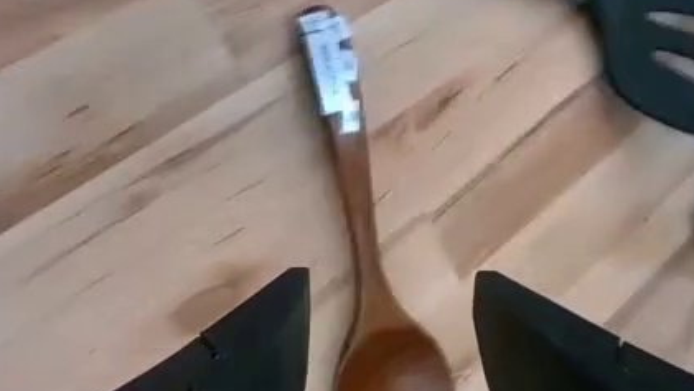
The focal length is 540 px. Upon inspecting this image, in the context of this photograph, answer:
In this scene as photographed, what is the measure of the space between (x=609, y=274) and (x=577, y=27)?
144 mm

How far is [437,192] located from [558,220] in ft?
0.273

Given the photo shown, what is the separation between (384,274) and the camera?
0.230 meters

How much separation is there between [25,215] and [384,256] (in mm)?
143

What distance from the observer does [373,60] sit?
0.229 metres

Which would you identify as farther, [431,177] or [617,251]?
[617,251]

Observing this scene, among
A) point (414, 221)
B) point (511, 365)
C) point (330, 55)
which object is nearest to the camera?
point (511, 365)

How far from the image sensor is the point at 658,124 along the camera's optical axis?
32.0 centimetres

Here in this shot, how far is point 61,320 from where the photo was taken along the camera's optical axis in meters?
0.186

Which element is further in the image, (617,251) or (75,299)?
(617,251)

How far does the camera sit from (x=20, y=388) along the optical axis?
0.598 ft

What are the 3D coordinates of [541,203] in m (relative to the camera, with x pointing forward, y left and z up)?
(0.284, -0.103, -0.004)

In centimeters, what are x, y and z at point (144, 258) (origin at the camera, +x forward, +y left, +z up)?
(19.6, 7.5, -2.3)

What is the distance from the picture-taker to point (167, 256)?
0.200 meters

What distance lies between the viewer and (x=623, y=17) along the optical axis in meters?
0.280

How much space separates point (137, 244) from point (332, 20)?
0.112 metres

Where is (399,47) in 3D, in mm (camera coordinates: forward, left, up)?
(234, -23, 65)

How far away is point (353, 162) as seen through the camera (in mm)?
214

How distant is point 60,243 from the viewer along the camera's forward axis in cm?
18.3

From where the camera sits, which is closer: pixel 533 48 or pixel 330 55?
pixel 330 55

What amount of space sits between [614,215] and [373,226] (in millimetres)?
169

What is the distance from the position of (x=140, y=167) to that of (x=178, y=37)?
1.93 inches

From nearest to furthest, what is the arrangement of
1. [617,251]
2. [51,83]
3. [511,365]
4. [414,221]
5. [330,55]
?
1. [511,365]
2. [51,83]
3. [330,55]
4. [414,221]
5. [617,251]
